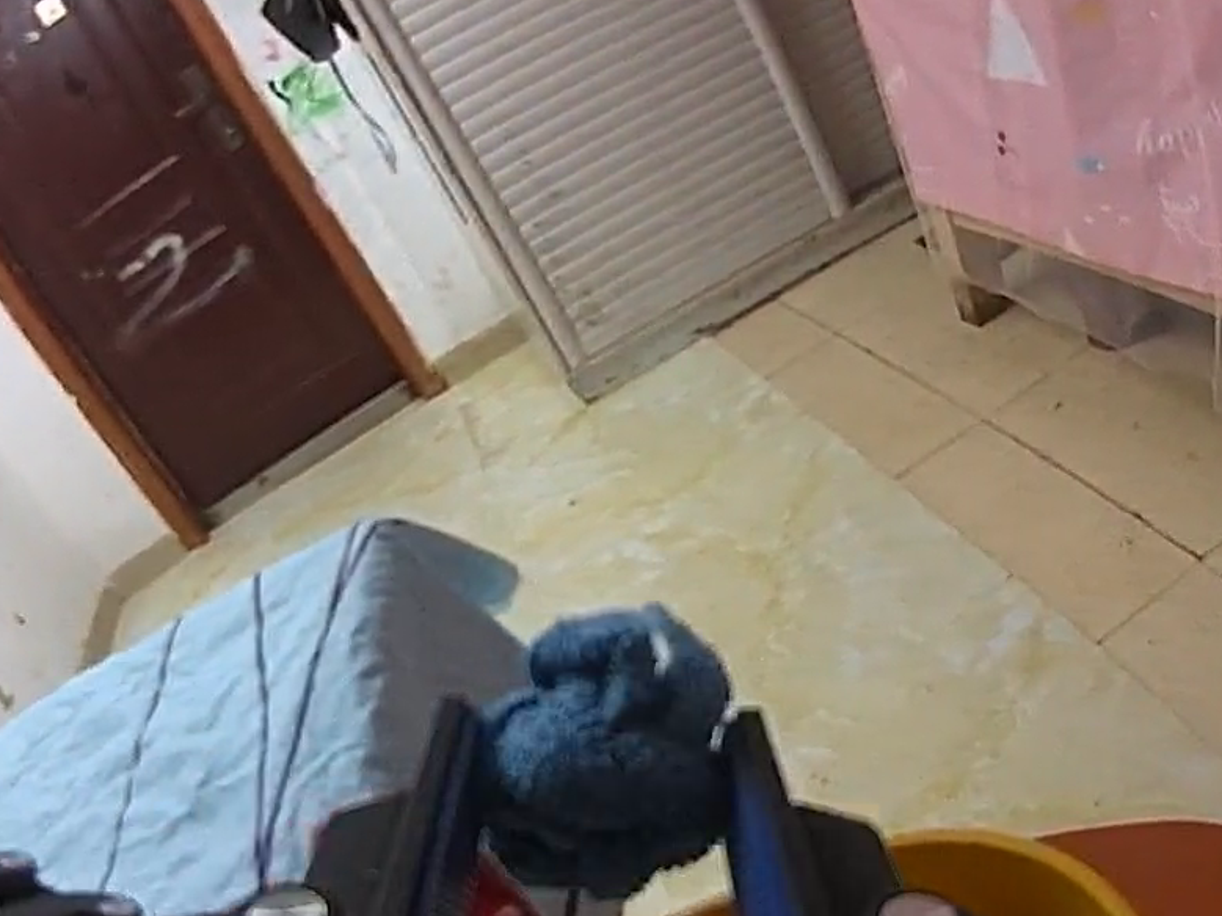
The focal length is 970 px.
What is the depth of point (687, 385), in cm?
204.2
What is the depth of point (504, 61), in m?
1.814
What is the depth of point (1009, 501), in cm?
131.8
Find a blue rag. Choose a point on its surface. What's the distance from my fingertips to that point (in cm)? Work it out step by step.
Where the fingertips would meet: at (604, 776), depth ~ 12.9 cm
Blue rag: at (601, 764), depth ~ 10.6 cm
Forward = object depth - fingertip depth = 10.6 - 12.9 = -2.3 cm
Right of the fingertips ~ -0.1 cm
Down from the fingertips ~ -0.8 cm
Straight-line distance = sqrt(forward**2 + right**2 + down**2) = sqrt((-2.3)**2 + (-0.1)**2 + (-0.8)**2) = 2.4 cm
